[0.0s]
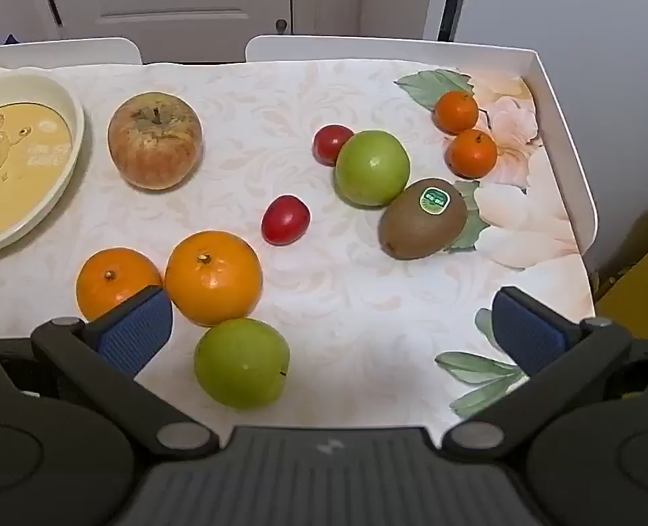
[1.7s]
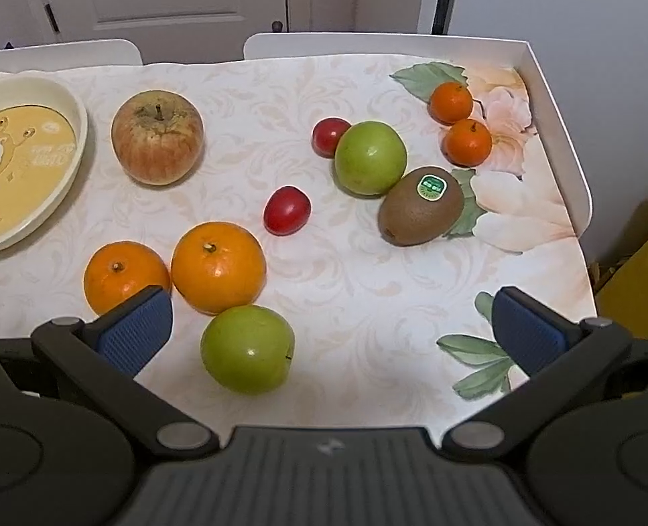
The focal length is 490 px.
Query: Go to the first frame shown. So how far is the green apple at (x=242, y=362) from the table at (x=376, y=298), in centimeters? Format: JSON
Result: {"value_cm": 10.8}
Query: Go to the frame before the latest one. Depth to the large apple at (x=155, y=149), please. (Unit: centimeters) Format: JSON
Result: {"value_cm": 32.3}
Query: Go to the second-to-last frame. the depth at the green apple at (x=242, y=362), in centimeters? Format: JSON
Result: {"value_cm": 26.9}
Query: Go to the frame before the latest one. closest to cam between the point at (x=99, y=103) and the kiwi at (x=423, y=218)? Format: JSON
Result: {"value": "kiwi at (x=423, y=218)"}
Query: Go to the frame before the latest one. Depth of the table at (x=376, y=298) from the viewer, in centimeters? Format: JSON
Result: {"value_cm": 33.5}
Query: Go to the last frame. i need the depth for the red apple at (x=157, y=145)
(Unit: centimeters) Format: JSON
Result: {"value_cm": 33.1}
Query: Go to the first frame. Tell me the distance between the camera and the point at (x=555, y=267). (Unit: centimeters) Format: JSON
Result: {"value_cm": 34.2}
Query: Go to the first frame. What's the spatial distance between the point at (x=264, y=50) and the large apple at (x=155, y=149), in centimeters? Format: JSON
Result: {"value_cm": 16.0}
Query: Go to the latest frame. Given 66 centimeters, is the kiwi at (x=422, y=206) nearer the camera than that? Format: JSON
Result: {"value": true}
